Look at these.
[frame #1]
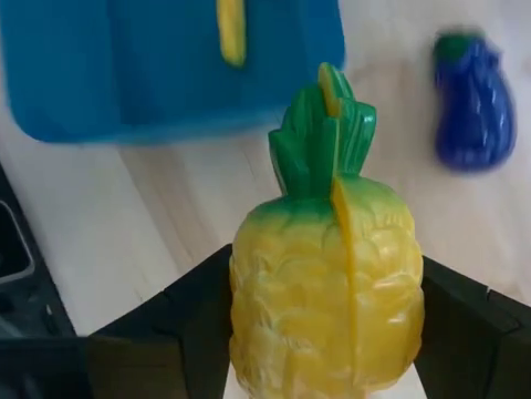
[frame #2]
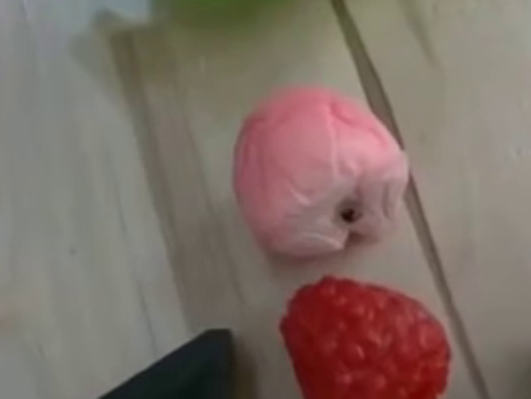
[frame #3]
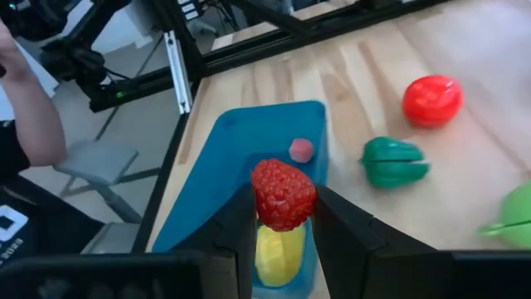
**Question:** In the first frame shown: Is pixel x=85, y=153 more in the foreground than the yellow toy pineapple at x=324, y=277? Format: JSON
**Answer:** {"result": false}

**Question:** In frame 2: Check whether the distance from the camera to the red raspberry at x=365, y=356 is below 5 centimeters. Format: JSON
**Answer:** {"result": false}

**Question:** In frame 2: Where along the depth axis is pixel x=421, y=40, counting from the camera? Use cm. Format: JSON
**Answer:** {"result_cm": 12.7}

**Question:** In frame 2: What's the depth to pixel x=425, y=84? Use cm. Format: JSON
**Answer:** {"result_cm": 12.4}

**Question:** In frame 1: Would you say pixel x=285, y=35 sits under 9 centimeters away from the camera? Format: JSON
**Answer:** {"result": false}

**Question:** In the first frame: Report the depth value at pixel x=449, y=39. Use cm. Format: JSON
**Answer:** {"result_cm": 16.9}

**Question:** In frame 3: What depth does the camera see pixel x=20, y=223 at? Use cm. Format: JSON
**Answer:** {"result_cm": 52.6}

